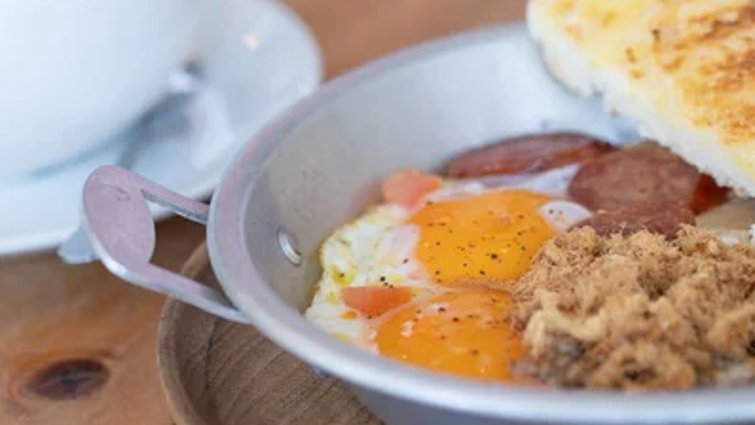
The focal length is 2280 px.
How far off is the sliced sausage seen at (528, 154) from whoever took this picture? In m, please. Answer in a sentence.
From the lens, the sliced sausage seen at (528, 154) is about 0.508 m away.
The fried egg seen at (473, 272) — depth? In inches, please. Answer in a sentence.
From where the picture was taken, the fried egg seen at (473, 272) is about 18.5 in away.
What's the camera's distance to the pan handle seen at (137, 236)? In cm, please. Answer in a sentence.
The z-distance from the camera to the pan handle seen at (137, 236) is 44.1 cm.
